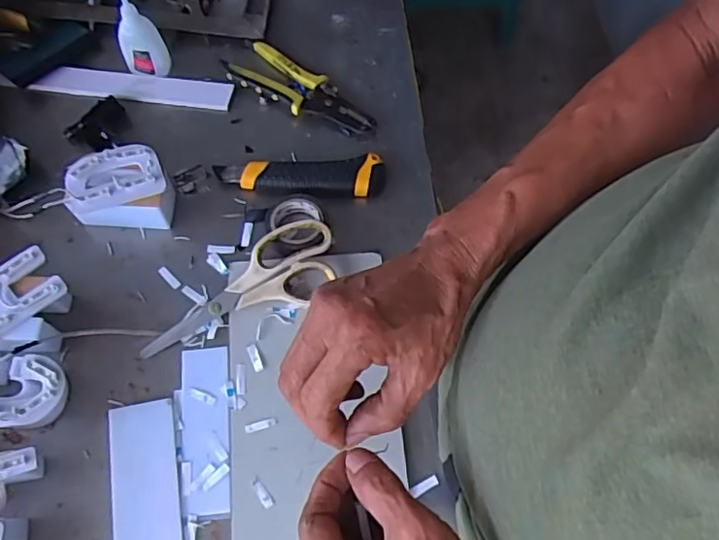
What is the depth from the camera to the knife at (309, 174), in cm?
56.3
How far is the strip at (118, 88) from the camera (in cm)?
60.2
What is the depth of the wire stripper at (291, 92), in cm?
60.1
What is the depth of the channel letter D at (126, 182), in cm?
53.5
